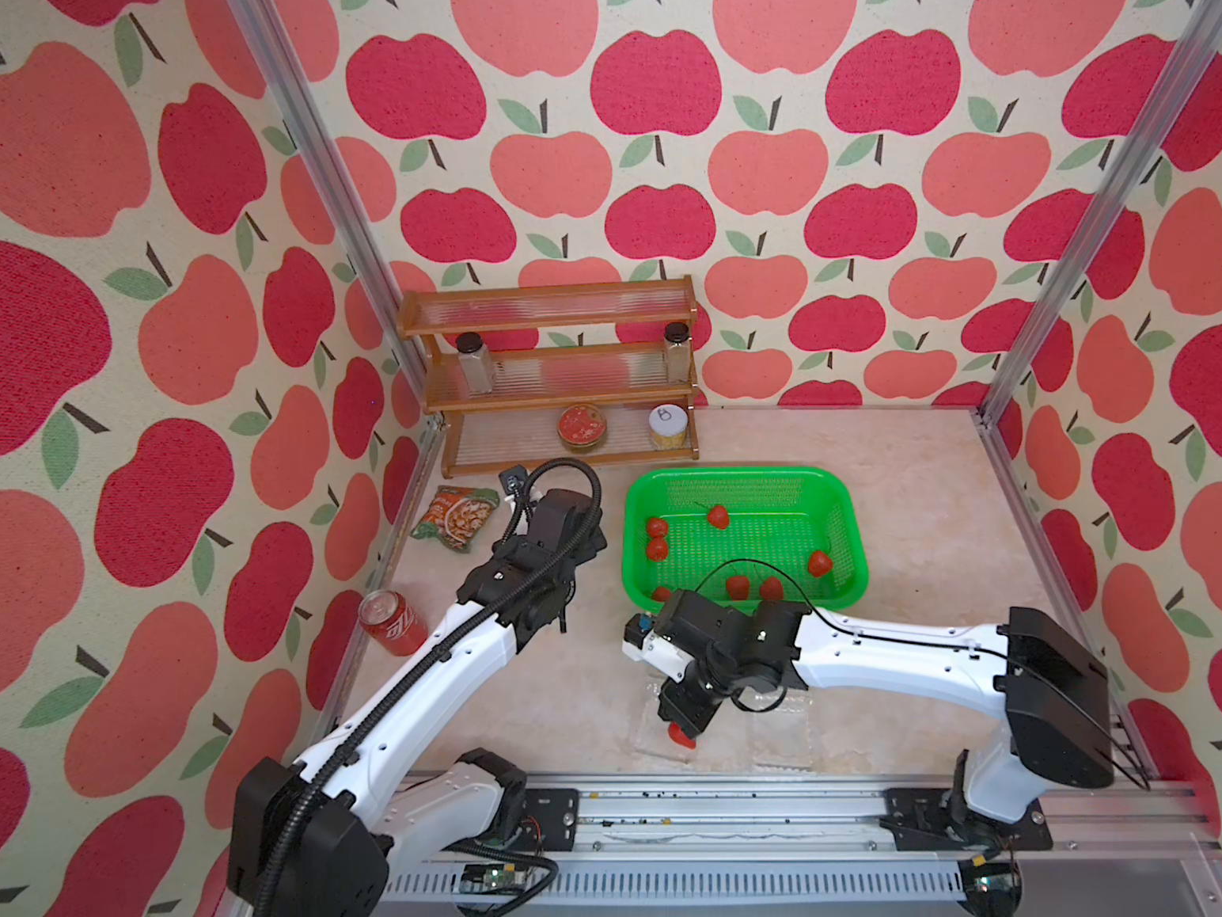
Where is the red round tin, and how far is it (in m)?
(580, 428), 1.140 m
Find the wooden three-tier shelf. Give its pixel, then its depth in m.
(559, 374), 1.184 m
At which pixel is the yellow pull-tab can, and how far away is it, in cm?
(669, 424), 112.5 cm
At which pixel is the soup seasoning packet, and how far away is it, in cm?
(457, 515), 104.2 cm
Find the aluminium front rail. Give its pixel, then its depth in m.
(736, 847), 0.743 m
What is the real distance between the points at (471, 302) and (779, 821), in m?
0.932
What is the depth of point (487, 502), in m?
1.068
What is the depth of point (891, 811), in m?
0.759
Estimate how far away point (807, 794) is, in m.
0.790
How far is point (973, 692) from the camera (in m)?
0.456
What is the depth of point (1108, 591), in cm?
92.8
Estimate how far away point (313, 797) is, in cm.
39.6
